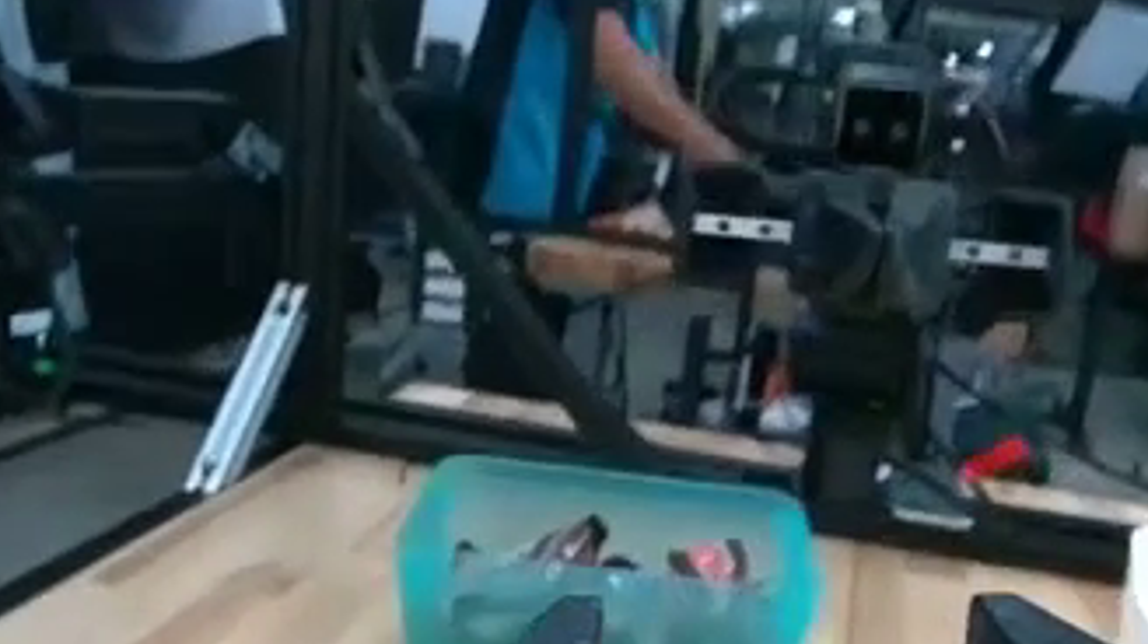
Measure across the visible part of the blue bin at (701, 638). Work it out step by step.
Actual size ≈ 17.5 cm
Opposite edges: (396, 561), (813, 611)
Size in the image = √((813 − 396)² + (611 − 561)²) = 420 px
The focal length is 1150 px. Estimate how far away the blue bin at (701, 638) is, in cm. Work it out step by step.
Depth = focal length × actual size ÷ size in the image = 1150 × 17.5 ÷ 420 = 47.9 cm
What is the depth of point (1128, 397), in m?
4.31
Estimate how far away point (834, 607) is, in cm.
63.0
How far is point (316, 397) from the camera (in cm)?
75.8
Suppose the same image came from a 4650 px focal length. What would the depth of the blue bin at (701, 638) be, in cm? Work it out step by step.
Depth = focal length × actual size ÷ size in the image = 4650 × 17.5 ÷ 420 = 193.8 cm
